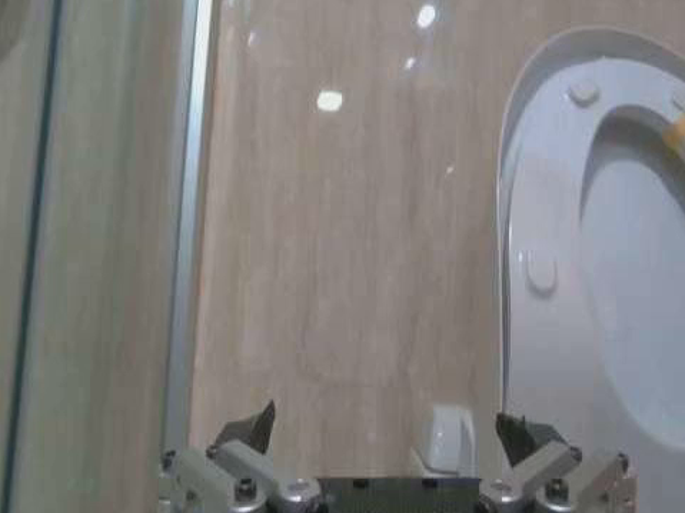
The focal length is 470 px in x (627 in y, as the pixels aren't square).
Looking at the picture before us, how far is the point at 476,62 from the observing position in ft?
2.73

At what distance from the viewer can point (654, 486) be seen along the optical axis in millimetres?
427

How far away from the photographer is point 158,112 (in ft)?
2.49

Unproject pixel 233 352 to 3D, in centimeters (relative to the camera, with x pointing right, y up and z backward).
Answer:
(-17.6, -11.8, -76.0)

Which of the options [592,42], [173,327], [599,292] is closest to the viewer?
[599,292]

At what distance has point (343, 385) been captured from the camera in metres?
0.76

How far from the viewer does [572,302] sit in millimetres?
448

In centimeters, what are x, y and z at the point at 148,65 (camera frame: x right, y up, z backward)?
(-31.1, 23.0, -77.1)

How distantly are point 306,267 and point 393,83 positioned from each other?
0.29m

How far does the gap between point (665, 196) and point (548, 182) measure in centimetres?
17.6

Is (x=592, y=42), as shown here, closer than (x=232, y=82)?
Yes

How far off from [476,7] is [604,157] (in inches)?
15.29

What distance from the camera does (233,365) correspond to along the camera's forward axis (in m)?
0.76

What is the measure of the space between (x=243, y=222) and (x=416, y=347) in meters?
0.33

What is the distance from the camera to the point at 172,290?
2.385 feet

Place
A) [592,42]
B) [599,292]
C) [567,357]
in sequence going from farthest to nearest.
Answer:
[592,42] > [599,292] > [567,357]

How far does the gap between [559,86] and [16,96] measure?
832 mm

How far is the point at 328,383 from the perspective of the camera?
75.8cm

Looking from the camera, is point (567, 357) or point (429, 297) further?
point (429, 297)

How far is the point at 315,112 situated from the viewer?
81.8 centimetres

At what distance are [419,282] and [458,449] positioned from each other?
246 mm

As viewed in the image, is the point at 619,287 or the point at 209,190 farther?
the point at 209,190

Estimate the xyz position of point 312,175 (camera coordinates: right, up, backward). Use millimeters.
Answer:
(-51, 103, -805)
